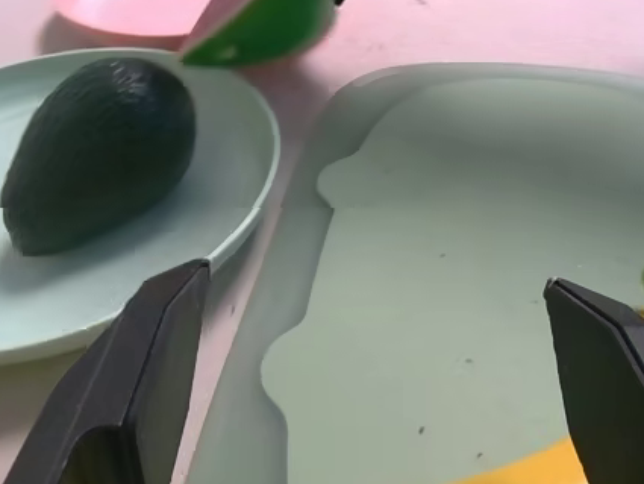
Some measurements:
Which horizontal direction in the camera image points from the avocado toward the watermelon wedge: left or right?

right

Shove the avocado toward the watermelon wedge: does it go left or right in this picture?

right

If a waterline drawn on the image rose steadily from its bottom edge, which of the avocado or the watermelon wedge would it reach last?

the watermelon wedge

